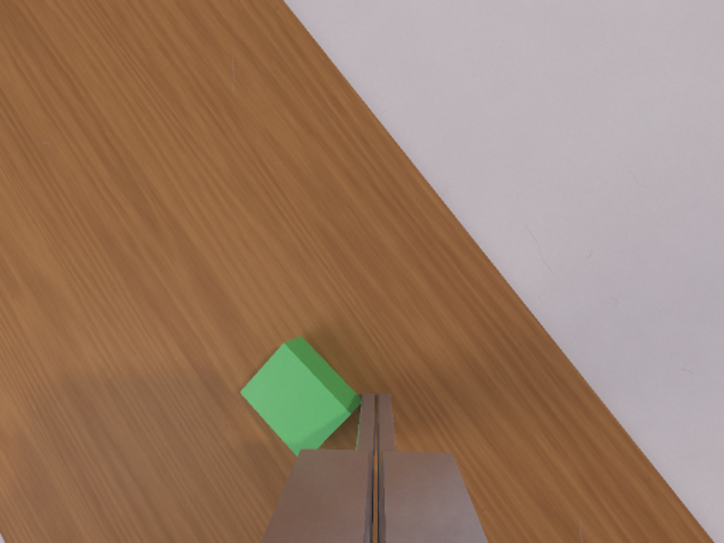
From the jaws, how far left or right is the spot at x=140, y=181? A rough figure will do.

left 9 centimeters

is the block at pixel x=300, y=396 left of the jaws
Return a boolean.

true

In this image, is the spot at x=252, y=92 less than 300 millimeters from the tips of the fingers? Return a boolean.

true

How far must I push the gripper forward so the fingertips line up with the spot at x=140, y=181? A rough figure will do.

3 centimeters

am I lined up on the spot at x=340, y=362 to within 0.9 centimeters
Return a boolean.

false

